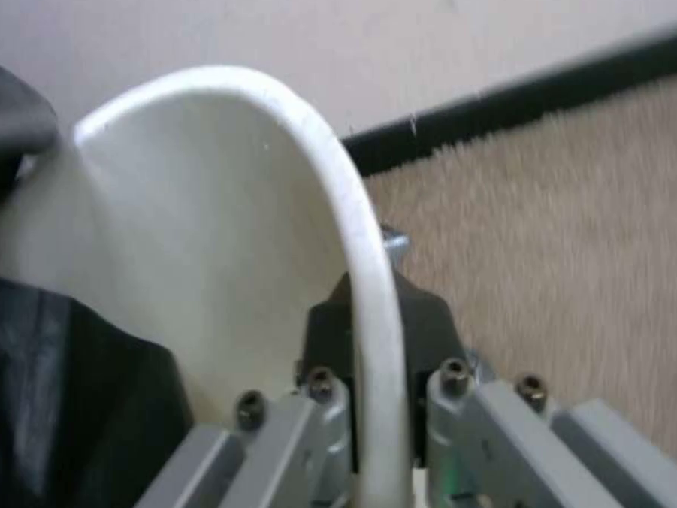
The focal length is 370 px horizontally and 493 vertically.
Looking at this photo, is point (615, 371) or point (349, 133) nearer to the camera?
point (615, 371)

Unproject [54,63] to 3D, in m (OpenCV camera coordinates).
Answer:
(-0.308, -0.155, 0.400)

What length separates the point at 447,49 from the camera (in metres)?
0.425

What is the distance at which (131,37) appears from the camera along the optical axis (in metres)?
0.388

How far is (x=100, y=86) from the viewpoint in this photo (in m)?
0.420

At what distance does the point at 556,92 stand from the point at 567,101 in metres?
0.015

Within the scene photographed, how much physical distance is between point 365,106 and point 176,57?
0.730 ft

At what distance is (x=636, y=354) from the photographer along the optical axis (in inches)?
11.95

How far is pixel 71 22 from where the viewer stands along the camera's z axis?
0.374 m

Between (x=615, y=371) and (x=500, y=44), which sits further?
(x=500, y=44)

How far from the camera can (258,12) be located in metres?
0.384

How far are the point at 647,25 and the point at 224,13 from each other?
476 mm

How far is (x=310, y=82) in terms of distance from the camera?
17.26 inches

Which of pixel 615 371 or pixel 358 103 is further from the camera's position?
pixel 358 103

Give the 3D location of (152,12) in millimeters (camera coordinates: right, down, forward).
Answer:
(-189, -185, 375)

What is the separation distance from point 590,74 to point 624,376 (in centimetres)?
26.4

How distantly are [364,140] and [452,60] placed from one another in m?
0.127

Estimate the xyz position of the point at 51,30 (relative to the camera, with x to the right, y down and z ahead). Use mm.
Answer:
(-293, -171, 377)

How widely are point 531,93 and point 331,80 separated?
0.782 ft

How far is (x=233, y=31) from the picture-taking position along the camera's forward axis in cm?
39.4

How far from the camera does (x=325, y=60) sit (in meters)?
0.423
